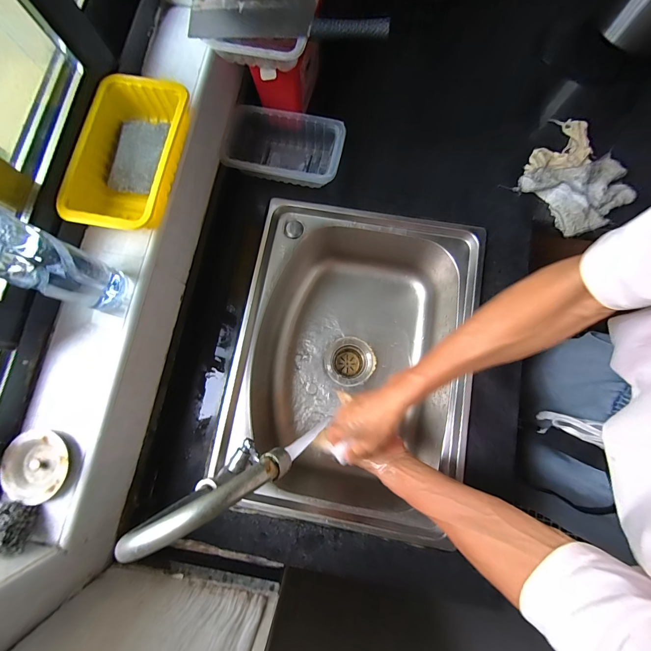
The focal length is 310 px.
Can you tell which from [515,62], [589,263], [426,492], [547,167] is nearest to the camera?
[589,263]

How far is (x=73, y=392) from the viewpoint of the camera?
0.398m

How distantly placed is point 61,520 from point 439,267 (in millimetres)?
717

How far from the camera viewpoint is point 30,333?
39.0 centimetres

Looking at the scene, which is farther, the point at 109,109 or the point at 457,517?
the point at 109,109

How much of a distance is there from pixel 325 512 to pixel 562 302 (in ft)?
1.474

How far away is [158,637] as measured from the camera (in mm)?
348

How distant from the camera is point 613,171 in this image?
571mm

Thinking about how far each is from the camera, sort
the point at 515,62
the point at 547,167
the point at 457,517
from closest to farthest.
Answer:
the point at 457,517 → the point at 547,167 → the point at 515,62

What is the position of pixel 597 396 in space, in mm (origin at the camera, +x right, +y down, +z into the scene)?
(407, 107, 462)

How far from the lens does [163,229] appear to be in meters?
0.440

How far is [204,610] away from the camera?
0.398 meters

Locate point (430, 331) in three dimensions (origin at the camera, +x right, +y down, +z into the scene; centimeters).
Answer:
(23.7, 1.3, 69.6)

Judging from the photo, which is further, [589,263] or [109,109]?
[109,109]

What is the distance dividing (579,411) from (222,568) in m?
0.603

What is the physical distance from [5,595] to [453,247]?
0.753 meters

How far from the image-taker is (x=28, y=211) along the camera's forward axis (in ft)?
1.265

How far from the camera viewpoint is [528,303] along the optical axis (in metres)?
0.316

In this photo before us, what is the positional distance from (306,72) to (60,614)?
847mm

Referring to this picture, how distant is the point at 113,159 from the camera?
17.52 inches

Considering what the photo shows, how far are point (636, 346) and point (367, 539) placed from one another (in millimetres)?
444

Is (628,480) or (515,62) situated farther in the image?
(515,62)

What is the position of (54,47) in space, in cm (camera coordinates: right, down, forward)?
(-32.7, -33.5, 37.3)
